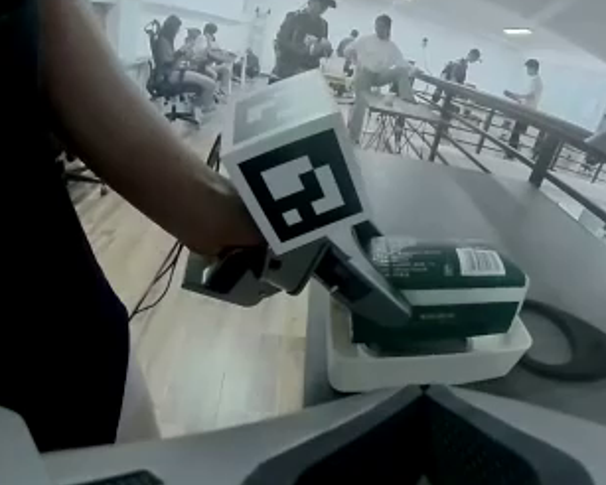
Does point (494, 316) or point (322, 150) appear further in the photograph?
point (494, 316)

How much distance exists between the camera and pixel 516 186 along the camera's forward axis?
871mm

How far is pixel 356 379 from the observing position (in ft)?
0.87

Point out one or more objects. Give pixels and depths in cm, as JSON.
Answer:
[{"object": "packet", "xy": [435, 273], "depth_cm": 22.9}, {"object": "container", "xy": [425, 351], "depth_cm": 27.0}]

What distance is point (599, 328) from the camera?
0.32 meters

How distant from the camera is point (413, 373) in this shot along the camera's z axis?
261 millimetres

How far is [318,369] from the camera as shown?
30.8cm

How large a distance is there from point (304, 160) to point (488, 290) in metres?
0.19

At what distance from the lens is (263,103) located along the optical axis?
175 millimetres

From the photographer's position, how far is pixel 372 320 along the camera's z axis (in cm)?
25.2

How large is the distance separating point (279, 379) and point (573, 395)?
1118 mm

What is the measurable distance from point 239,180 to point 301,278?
7.4cm

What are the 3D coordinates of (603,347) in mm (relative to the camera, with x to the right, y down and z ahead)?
(402, 157, 262)

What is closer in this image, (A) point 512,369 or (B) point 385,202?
(A) point 512,369

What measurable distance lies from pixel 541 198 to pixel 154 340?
5.506 feet

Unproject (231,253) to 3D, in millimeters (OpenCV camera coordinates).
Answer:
(-51, 8, 226)

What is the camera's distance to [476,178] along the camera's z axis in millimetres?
883
